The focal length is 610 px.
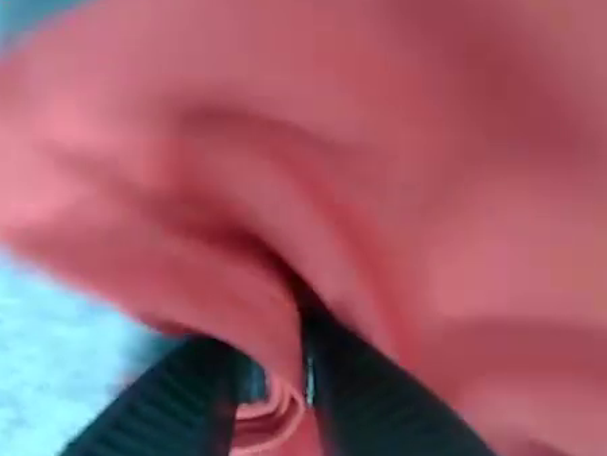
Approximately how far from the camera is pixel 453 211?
0.397 ft

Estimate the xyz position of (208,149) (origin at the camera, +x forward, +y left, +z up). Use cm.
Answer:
(11.1, 1.7, 1.4)

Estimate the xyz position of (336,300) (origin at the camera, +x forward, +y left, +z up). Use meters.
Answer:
(0.126, -0.007, -0.015)

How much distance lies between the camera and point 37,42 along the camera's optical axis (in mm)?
101

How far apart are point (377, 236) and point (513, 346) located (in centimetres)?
4.2

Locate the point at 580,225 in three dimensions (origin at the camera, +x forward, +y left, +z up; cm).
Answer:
(12.1, -5.5, 0.0)

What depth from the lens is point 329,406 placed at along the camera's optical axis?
105 millimetres

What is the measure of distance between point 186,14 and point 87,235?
47 mm

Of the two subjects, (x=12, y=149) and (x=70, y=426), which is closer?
(x=12, y=149)

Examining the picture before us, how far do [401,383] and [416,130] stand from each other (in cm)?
4.6

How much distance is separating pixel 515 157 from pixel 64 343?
0.358 feet

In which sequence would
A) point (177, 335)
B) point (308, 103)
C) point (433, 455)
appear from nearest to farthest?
point (433, 455), point (308, 103), point (177, 335)

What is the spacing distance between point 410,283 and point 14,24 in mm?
89

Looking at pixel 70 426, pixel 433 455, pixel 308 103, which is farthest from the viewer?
pixel 70 426

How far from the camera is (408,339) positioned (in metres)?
0.14

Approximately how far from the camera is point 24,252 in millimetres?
118

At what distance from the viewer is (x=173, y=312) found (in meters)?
0.12

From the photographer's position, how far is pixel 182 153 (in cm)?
11.0

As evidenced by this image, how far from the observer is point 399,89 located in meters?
0.11

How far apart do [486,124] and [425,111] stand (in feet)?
0.04

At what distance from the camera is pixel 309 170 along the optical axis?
0.12 m

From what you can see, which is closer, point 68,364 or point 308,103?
point 308,103

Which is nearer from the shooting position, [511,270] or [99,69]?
[99,69]
